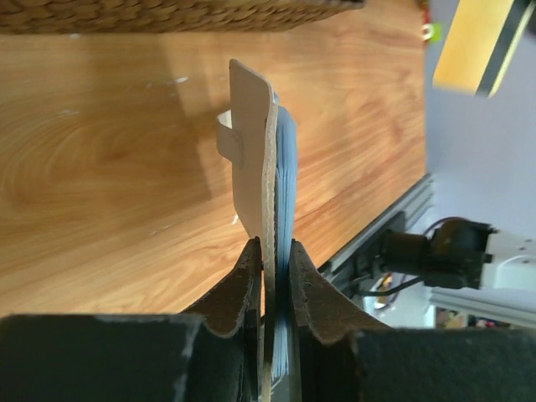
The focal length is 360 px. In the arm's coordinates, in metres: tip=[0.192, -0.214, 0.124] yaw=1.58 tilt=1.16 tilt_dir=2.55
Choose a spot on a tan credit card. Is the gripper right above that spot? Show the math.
Tan credit card: at (489, 23)
Where the gripper would land: (125, 227)
Error right in the picture ≈ 0.057 m
Error up in the picture ≈ 0.095 m
Picture right, in the arm's axes = (cos(yaw), sin(yaw)) = (cos(1.58), sin(1.58)) = (-0.009, 1.000)
Picture up, in the arm's axes = (-sin(yaw), cos(yaw)) = (-1.000, -0.009)
Move = error right × picture right + error up × picture up = 0.057 × (-0.009, 1.000) + 0.095 × (-1.000, -0.009) = (-0.096, 0.056) m
Goal = tip + move = (0.192, -0.214) + (-0.096, 0.056) = (0.096, -0.158) m
Distance to move = √((-0.096)² + 0.056²) = 0.111 m
Lined up (within 0.02 m)? 0.111 ≥ 0.02, so no
